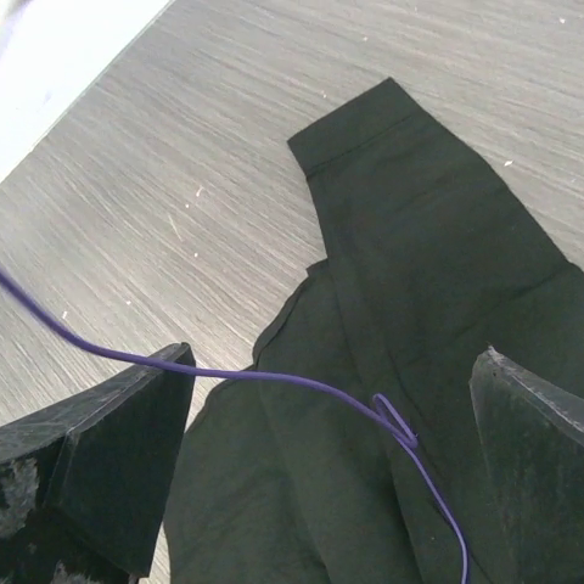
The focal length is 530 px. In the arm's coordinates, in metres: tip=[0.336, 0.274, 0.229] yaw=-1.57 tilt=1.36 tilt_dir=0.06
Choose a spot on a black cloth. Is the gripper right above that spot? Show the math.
Black cloth: at (302, 505)
Going straight down, the gripper lands at: (424, 465)
Gap right in the picture ≈ -0.077 m
Gap up in the picture ≈ -0.018 m
Picture right, in the arm's axes = (cos(yaw), sin(yaw)) = (cos(-1.57), sin(-1.57)) = (0.001, -1.000)
Picture up, in the arm's axes = (-sin(yaw), cos(yaw)) = (1.000, 0.001)
Move = gap right × picture right + gap up × picture up = -0.077 × (0.001, -1.000) + (-0.018) × (1.000, 0.001) = (-0.018, 0.077) m
Goal = tip + move = (0.336, 0.274) + (-0.018, 0.077) = (0.318, 0.351) m
Length of the move = √((-0.018)² + 0.077²) = 0.079 m
Lined up (within 0.02 m)? 0.079 ≥ 0.02, so no
